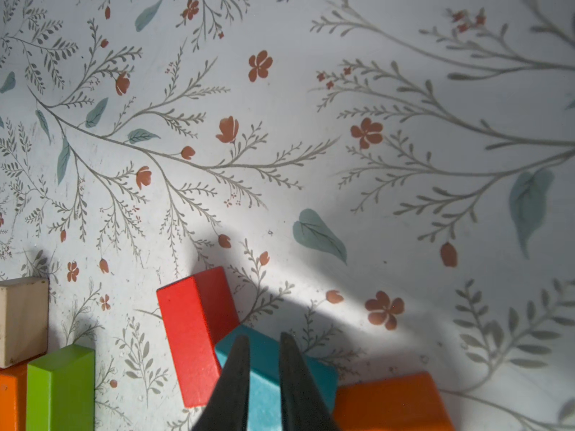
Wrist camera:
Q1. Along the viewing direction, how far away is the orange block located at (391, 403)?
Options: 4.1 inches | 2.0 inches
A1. 4.1 inches

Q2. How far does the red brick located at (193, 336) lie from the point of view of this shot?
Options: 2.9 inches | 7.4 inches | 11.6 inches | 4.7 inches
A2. 4.7 inches

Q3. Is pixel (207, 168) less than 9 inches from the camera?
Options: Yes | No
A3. Yes

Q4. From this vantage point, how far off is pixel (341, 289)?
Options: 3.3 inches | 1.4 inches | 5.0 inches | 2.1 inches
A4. 5.0 inches

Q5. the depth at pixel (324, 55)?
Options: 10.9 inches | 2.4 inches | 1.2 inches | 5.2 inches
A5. 5.2 inches

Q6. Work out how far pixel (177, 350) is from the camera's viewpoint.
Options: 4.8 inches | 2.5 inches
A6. 4.8 inches

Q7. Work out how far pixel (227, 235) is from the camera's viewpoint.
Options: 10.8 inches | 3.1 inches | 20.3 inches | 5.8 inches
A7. 5.8 inches

